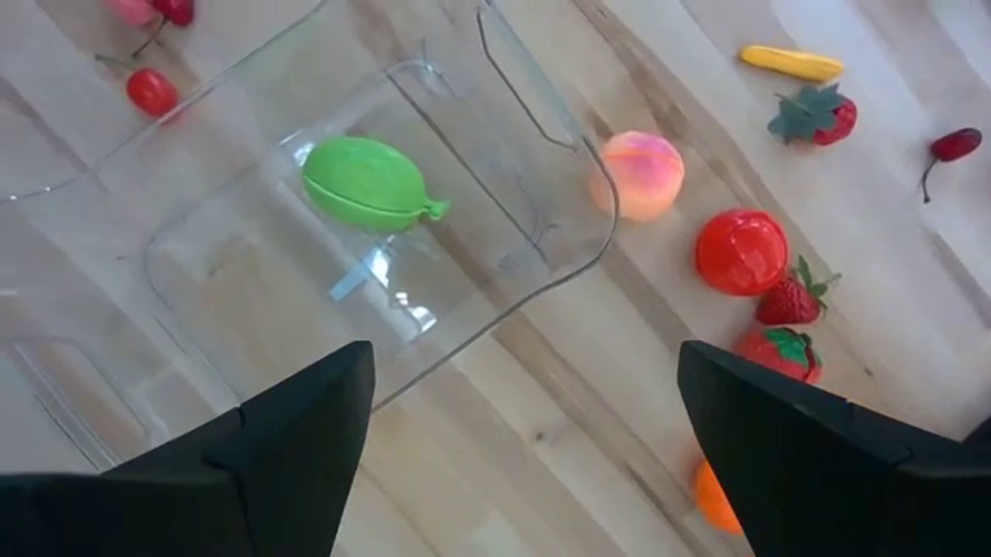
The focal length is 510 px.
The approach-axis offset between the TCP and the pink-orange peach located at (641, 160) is 0.195 metres.
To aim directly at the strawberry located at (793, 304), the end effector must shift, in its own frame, down.
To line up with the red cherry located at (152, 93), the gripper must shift left.
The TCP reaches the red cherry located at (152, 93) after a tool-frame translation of 0.207 metres left, 0.053 metres up and 0.212 metres forward.
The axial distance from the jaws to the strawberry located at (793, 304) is 0.192 metres.
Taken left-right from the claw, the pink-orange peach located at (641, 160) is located 0.073 metres right.
